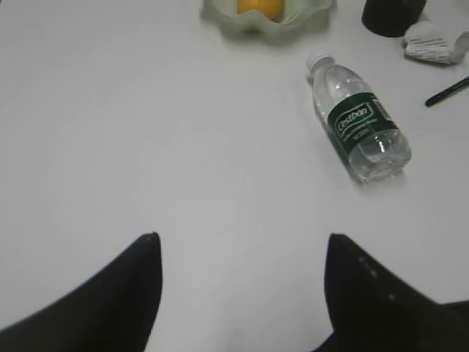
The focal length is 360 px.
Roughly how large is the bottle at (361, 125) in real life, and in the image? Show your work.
True span: about 17.0 cm
Edges: (319, 57), (391, 174)
Span in the image = sqrt((391 - 319)^2 + (174 - 57)^2) = 137 px
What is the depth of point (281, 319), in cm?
32.0
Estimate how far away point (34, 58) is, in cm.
52.0
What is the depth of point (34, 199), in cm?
39.4
